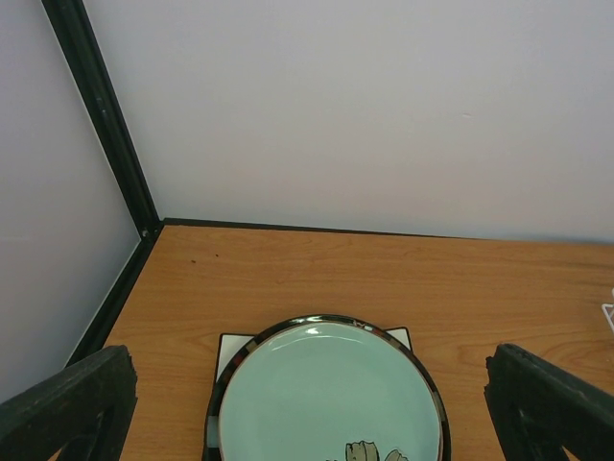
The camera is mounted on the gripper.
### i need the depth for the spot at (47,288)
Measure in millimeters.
Measured from the camera, the spot at (47,288) is 438 mm away.

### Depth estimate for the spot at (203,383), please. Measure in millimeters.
The spot at (203,383) sits 409 mm from the camera.

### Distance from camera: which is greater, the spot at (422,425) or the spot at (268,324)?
Seen from the camera, of the spot at (422,425) and the spot at (268,324) the further one is the spot at (268,324).

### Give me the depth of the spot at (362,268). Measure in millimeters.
The spot at (362,268) lies at roughly 531 mm from the camera.

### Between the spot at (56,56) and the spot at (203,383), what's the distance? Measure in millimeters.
The Euclidean distance from the spot at (56,56) to the spot at (203,383) measures 409 mm.

